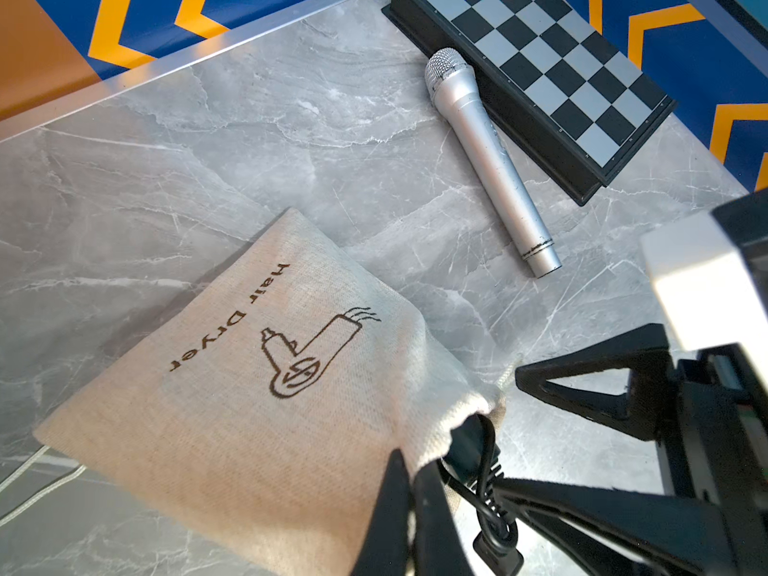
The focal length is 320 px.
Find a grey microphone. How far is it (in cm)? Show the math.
Location: (453, 92)
Edges: (436, 51), (541, 276)
Size in the image = √((541 − 436)² + (276 − 51)²) = 248 px
Actual size ≈ 23.0 cm
Depth = focal length × actual size ÷ size in the image = 320 × 23.0 ÷ 248 = 29.7 cm
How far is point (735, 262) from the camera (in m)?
0.083
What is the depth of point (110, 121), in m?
0.294
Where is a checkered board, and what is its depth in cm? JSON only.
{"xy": [568, 68], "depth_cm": 35.0}
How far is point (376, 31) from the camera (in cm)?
37.2
